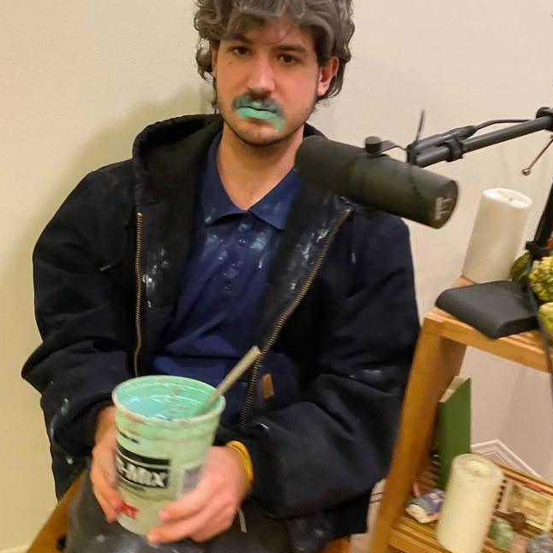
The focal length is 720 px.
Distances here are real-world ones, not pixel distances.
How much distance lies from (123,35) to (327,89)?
32cm

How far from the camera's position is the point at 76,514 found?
0.94 metres

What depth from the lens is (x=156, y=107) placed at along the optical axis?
45.9 inches

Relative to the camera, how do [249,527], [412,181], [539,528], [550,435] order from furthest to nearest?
[550,435] > [539,528] > [249,527] > [412,181]

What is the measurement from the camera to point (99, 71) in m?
1.10

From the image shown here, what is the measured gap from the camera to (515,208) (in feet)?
3.44

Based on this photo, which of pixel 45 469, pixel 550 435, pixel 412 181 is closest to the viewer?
pixel 412 181

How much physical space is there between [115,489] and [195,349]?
27 cm

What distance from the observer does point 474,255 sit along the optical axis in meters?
1.11

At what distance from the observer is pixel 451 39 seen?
127cm

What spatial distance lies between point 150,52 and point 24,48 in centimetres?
19

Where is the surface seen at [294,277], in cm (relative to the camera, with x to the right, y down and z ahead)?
(3, 0, 101)

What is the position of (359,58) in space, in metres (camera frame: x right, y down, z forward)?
(0.14, -0.38, 1.25)

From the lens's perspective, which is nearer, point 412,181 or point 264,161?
point 412,181

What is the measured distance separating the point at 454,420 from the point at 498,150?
0.54 metres

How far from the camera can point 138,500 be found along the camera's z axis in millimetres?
790

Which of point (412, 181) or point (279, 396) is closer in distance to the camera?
point (412, 181)

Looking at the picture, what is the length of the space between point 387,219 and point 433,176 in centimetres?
39

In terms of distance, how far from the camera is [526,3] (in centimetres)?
127

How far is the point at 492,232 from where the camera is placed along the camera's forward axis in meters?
1.08

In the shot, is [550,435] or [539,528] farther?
[550,435]

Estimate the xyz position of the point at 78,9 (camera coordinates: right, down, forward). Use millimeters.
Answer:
(-291, -393, 1059)

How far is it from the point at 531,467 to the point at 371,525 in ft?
1.32
